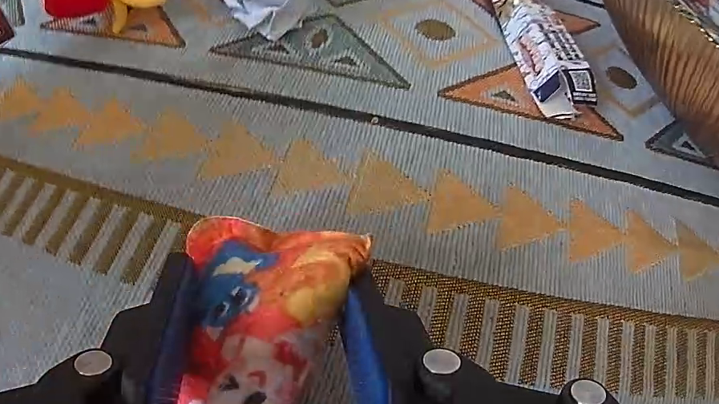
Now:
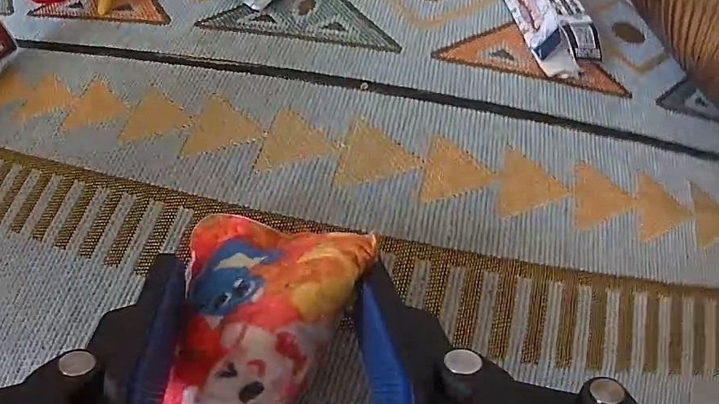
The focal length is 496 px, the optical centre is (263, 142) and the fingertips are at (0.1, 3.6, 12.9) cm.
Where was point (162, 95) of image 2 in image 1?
[178, 118]
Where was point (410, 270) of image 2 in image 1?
[418, 296]
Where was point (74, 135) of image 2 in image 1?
[89, 151]
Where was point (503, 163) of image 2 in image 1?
[504, 199]
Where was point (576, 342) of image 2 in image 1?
[569, 365]
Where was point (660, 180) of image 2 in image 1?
[648, 218]
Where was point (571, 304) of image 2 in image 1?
[565, 330]
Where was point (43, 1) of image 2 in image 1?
[57, 15]
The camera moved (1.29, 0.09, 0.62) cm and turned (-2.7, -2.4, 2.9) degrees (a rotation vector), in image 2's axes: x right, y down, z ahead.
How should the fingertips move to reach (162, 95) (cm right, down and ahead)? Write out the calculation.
In image 1: (178, 118)
Lens distortion: small
Without the rotation = (178, 118) rotated by (2.7, 2.4, -2.9) degrees = (197, 99)
Parallax in x = 197 − 162 = 35 px
Pixels from centre = 197 − 263 = -66 px
Depth = (focal length × move right − pixels from centre × move ahead) / parallax = (496 × 1.29 − (-66) × 0.62) / 35 = (639.84 − (-40.92)) / 35 = 680.76 / 35 = 19.5 cm
Right of the camera = (x − centre x) × depth / focal length = (162 − 263) × 19.5 / 496 = -4.0 cm
Down from the camera = (y − centre y) × depth / focal length = (95 − 142) × 19.5 / 496 = -1.8 cm
From the fingertips = (right, down, depth) − fingertips = (-4.0, -1.8, 19.5) − (0.1, 3.6, 12.9) = (-4.1, -5.4, 6.6) cm
Would closing now pinch that exact spot? no
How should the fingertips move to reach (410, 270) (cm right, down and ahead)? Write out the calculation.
In image 1: (418, 296)
Lens distortion: too large to triangulate
Depth by eye ≈ 13.4 cm
Right of the camera ≈ 4.2 cm
Down from the camera ≈ 3.7 cm
From the fingertips = (right, down, depth) − fingertips = (4.2, 3.7, 13.4) − (0.1, 3.6, 12.9) = (4.1, 0.1, 0.5) cm
Would closing now pinch that exact spot? maybe
